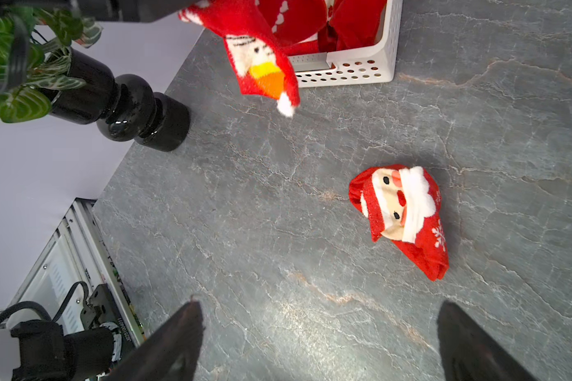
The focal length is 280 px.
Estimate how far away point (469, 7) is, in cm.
33.0
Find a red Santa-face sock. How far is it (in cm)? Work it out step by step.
Location: (395, 194)
Edges: (374, 241), (440, 203)
Apparent size = √((440 - 374)² + (241 - 203)²) = 76 px
Actual size ≈ 7.5 cm
Distance from the camera = focal length · actual size / apparent size = 280 · 7.5 / 76 = 27.6 cm
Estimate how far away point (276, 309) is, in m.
0.344
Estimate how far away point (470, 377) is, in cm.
7.3
